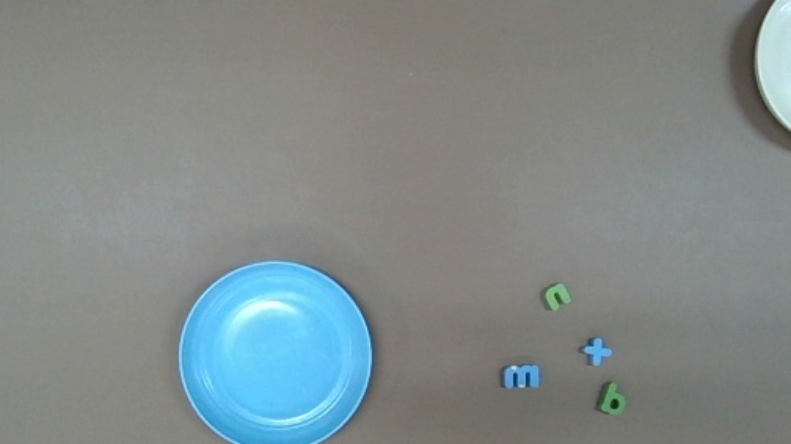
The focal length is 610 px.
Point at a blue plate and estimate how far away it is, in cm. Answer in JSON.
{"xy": [273, 352], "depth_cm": 64.9}
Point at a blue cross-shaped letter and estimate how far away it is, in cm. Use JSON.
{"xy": [595, 350], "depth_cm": 65.7}
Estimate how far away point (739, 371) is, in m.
0.665
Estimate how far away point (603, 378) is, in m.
0.662
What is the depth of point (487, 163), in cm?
65.9
